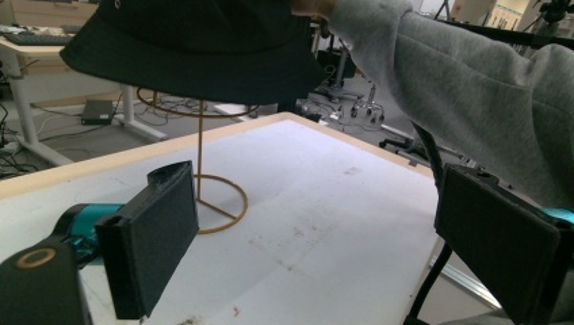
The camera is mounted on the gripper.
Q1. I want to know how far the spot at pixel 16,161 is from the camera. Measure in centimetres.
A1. 154.5 centimeters

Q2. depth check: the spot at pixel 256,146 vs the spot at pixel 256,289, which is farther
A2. the spot at pixel 256,146

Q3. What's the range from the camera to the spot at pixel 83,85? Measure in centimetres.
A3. 188.2 centimeters

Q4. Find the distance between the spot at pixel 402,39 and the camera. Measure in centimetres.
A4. 35.2 centimeters

